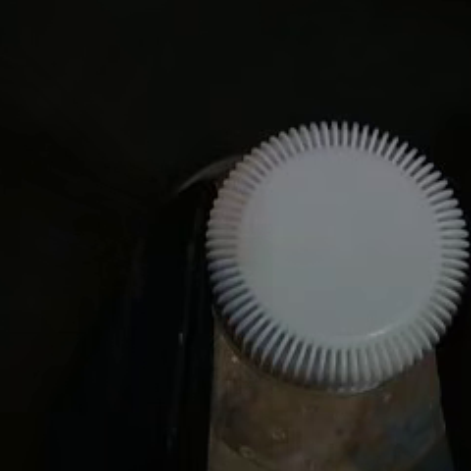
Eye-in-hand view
How wide does the hand have to open to take the white cap? Reply in plain English.

Maybe 2.6 cm.

